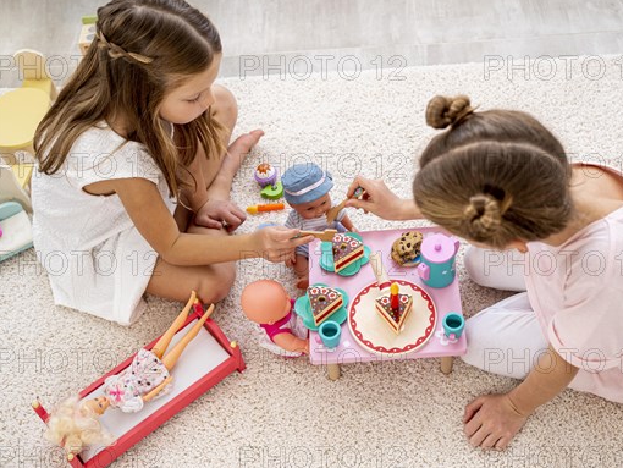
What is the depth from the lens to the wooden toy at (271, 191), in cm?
148.9
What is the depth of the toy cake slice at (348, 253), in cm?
124.0
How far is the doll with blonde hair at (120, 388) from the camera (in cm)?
117.2
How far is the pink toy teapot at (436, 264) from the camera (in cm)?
119.7
